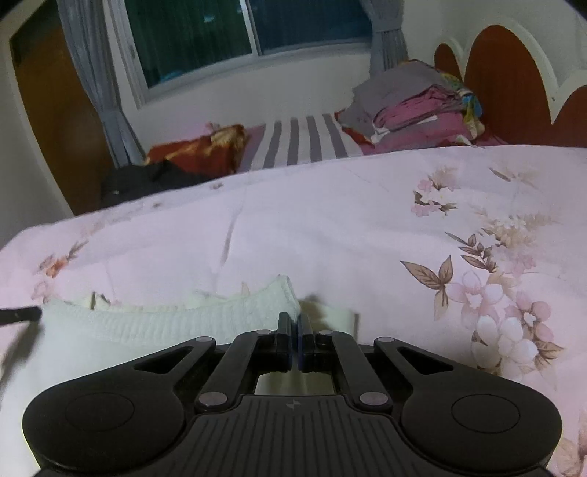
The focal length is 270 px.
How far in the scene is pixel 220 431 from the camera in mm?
45

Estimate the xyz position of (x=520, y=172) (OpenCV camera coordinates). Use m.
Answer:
(0.343, -0.124, 0.291)

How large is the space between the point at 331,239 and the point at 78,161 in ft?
7.965

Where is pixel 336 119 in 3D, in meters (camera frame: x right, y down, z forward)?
(0.253, -0.787, 1.444)

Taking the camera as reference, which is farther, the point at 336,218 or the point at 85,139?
the point at 85,139

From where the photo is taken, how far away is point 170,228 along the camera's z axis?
0.336m

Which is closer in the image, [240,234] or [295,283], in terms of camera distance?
[295,283]

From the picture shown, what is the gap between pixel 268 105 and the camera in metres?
1.592

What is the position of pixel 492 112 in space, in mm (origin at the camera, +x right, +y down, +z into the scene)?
(902, -645, 862)

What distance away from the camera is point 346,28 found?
4.136 feet

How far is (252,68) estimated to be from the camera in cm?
143.8

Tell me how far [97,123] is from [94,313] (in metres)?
2.067

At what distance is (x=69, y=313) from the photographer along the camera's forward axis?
249 millimetres

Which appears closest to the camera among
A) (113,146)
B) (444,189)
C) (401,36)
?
(444,189)

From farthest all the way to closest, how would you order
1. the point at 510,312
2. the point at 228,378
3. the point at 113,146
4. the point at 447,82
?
the point at 113,146, the point at 447,82, the point at 510,312, the point at 228,378

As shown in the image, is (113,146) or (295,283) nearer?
(295,283)

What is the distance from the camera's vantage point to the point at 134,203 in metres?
0.445

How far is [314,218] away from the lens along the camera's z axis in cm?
29.4

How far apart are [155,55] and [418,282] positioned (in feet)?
6.850

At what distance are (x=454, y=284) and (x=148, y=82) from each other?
6.978 ft

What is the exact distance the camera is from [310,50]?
1363 mm

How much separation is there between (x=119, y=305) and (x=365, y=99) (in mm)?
1406

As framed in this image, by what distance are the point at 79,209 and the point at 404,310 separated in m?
2.766
